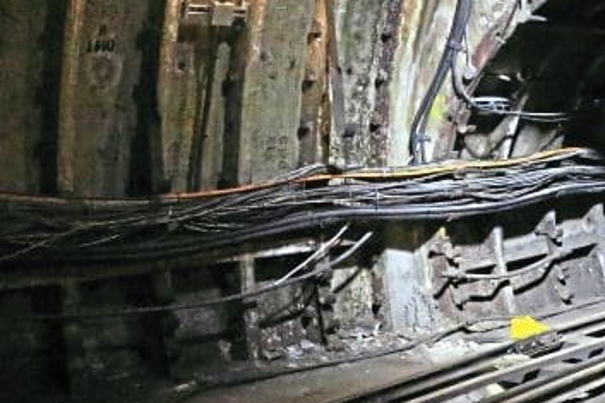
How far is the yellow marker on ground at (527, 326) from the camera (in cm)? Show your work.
Endpoints: (509, 336), (548, 326)
True size ≈ 35.2 cm
Size in the image = sqrt((548 - 509)^2 + (336 - 326)^2) = 40 px
Focal length ≈ 1030 px
Distance = focal length * true size / size in the image = 1030 * 35.2 / 40 = 906.4 cm
